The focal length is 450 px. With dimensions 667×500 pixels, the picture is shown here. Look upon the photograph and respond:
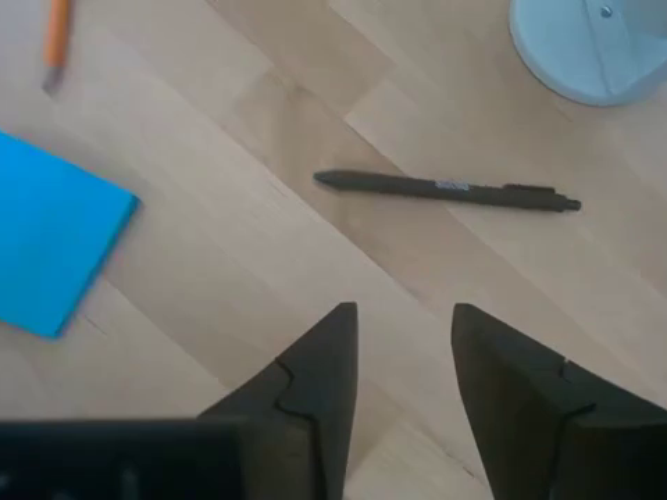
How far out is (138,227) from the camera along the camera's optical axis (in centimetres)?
23.3

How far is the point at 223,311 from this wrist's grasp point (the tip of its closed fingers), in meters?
0.140

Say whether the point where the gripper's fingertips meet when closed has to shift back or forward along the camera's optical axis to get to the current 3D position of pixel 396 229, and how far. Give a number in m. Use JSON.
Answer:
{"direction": "forward", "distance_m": 0.128}

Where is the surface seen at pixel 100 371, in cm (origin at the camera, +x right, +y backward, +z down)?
(-10.8, -21.9, 5.7)

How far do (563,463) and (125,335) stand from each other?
0.209 m

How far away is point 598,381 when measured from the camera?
0.064m

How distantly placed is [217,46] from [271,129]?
5.7cm

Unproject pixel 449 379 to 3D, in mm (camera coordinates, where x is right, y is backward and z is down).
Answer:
(59, -221, 65)

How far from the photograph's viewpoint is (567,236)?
0.237 m

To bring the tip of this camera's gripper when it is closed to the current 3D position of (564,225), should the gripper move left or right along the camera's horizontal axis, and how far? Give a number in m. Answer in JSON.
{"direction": "right", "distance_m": 0.108}

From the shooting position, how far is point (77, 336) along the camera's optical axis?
22.2cm

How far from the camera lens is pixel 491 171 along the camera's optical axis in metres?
0.243

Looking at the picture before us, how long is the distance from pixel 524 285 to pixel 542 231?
0.032 m

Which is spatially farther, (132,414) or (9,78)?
(9,78)

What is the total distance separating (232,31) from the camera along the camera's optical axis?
10.03 inches

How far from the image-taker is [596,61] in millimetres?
243

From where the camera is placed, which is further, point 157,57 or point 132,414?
point 157,57

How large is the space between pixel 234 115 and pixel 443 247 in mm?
132

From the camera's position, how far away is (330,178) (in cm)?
23.7

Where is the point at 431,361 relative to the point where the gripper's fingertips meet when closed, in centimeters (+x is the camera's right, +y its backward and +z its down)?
(2.9, -11.5, 3.7)

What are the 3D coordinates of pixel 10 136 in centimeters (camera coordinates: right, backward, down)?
(-15.5, -23.0, -5.5)

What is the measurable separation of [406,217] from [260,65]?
0.380ft

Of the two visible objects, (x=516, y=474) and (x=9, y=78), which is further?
(x=9, y=78)

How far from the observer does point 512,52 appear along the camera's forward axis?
0.845 feet

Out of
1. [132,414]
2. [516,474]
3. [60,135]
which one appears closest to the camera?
[516,474]

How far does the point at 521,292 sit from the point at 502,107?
106mm

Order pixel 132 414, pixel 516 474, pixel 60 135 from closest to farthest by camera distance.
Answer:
pixel 516 474, pixel 132 414, pixel 60 135
